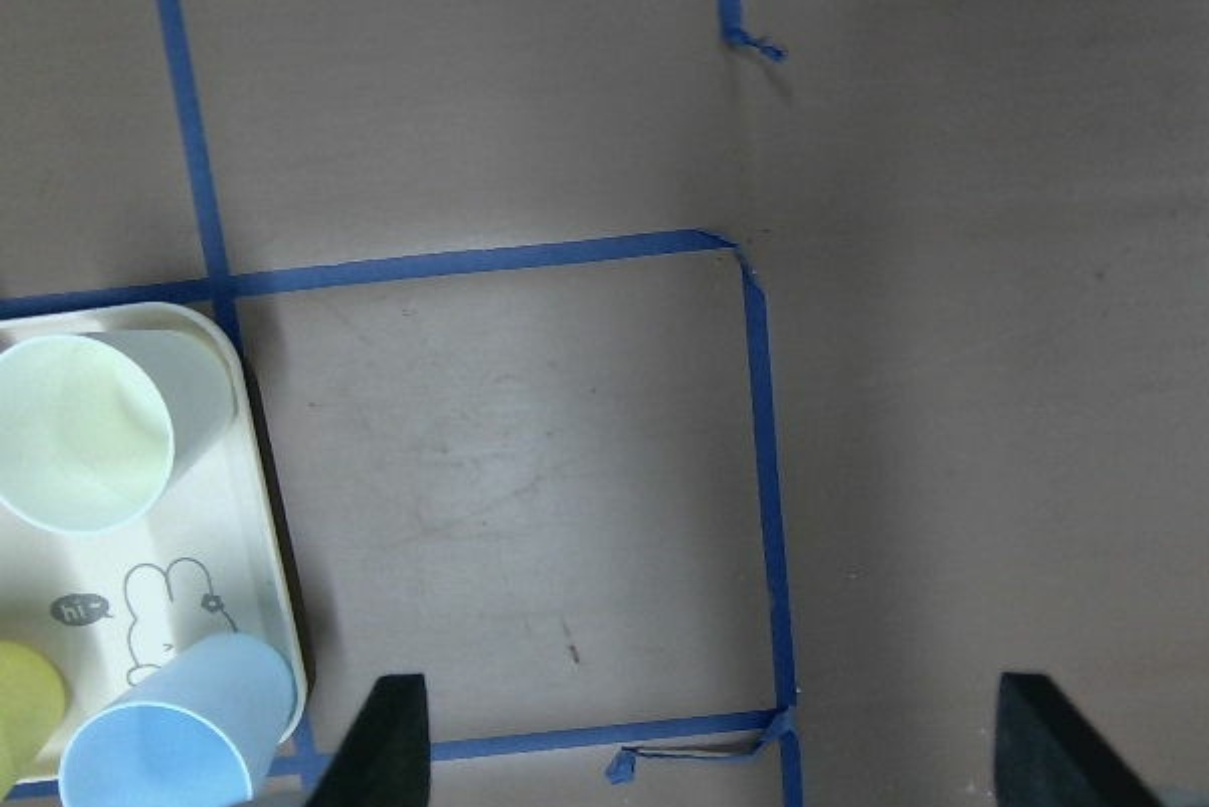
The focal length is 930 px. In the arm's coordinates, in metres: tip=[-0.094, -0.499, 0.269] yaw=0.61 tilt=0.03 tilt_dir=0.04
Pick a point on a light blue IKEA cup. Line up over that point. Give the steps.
Light blue IKEA cup: pixel (182, 747)
Going straight down, the gripper lands at: (664, 404)
Error right in the image ≈ -0.228 m
Error up in the image ≈ -0.154 m
Image right, in the arm's axes = (cos(yaw), sin(yaw)) = (cos(0.61), sin(0.61)) = (0.820, 0.573)
Image up, in the arm's axes = (-sin(yaw), cos(yaw)) = (-0.573, 0.820)
Move = error right * image right + error up * image up = -0.228 * (0.820, 0.573) + (-0.154) * (-0.573, 0.820) = (-0.099, -0.257) m
Target = tip + move = (-0.094, -0.499) + (-0.099, -0.257) = (-0.193, -0.756) m
Length of the move = sqrt((-0.099)^2 + (-0.257)^2) = 0.275 m
Lined up to begin with (within 0.02 m)? 0.275 >= 0.02, so no
